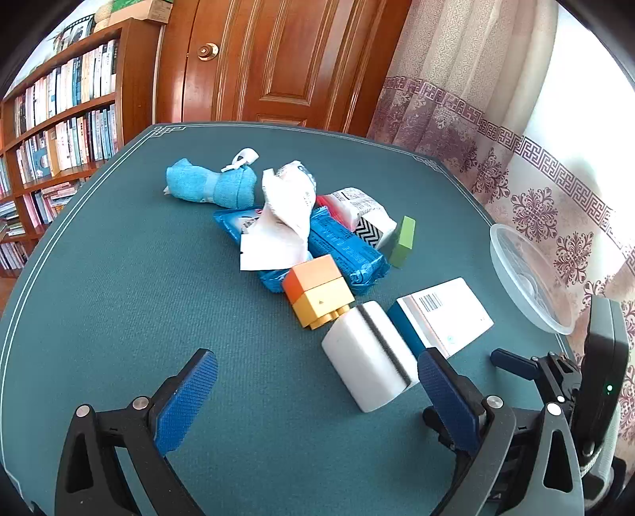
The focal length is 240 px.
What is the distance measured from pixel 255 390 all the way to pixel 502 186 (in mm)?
588

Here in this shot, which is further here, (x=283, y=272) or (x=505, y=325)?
(x=505, y=325)

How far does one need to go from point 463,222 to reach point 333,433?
389mm

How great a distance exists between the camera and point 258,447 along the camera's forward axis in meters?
0.117

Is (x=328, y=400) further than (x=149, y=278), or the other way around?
(x=149, y=278)

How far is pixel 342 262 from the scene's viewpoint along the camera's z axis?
0.648ft

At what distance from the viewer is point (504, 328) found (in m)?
0.224

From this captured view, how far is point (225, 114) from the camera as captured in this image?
689 mm

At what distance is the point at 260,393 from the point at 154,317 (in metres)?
0.098

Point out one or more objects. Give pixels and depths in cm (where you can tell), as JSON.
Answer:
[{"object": "full bookshelf", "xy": [59, 118]}, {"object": "patterned curtain", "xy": [495, 118], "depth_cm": 41.4}, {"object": "wooden door", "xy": [277, 59]}]

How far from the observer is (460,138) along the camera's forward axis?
515 mm

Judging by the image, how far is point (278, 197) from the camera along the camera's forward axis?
0.152 m

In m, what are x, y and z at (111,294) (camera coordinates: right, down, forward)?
(-0.173, 0.013, 0.149)

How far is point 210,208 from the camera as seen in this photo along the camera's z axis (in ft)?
0.784

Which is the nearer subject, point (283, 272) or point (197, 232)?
point (283, 272)

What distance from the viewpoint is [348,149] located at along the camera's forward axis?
1.467 ft

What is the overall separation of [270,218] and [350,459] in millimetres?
174

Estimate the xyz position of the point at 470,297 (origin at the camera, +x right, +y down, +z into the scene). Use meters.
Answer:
(0.154, 0.019, 0.213)
